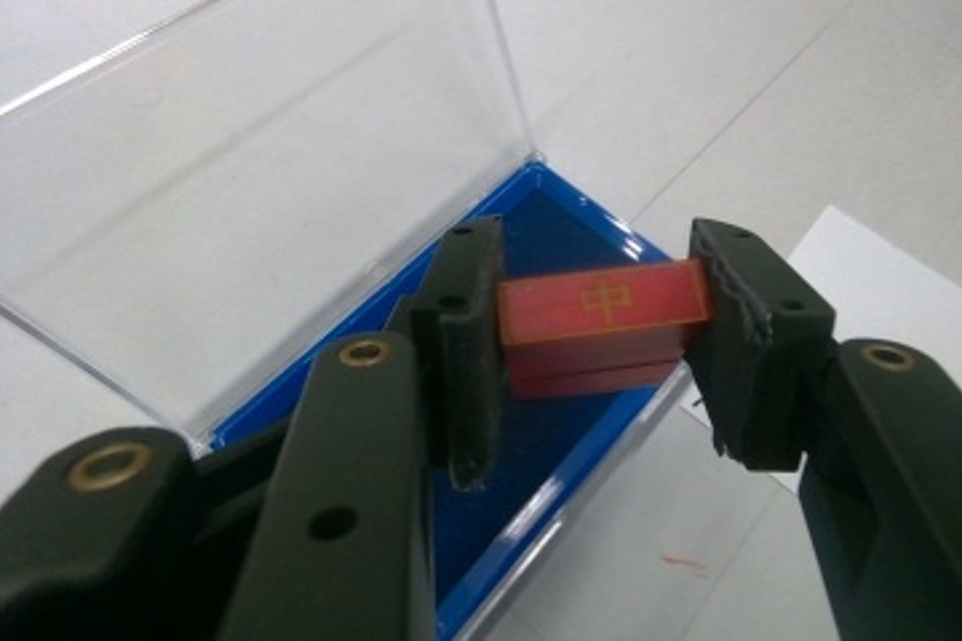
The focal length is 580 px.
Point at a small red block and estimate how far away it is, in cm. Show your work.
Position in the image: (599, 327)
Edges: (504, 341), (708, 319)
Size in the image = sqrt((708 - 504)**2 + (341 - 319)**2) = 205 px
True size ~ 3.5 cm
Distance = focal length * true size / size in the image = 580 * 3.5 / 205 = 9.9 cm
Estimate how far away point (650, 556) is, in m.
0.162
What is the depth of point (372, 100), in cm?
22.7
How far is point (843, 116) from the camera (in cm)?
24.1
